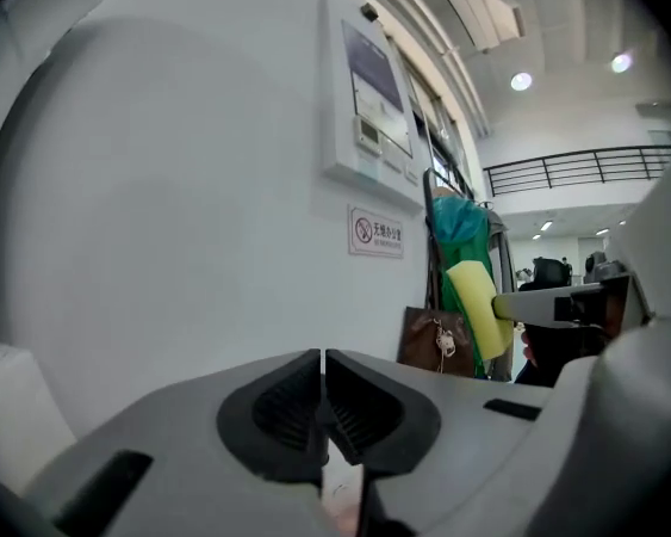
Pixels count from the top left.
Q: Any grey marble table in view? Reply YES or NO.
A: NO
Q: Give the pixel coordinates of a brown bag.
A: (436, 340)
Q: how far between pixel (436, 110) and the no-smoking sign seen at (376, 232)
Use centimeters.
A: 434.8 cm
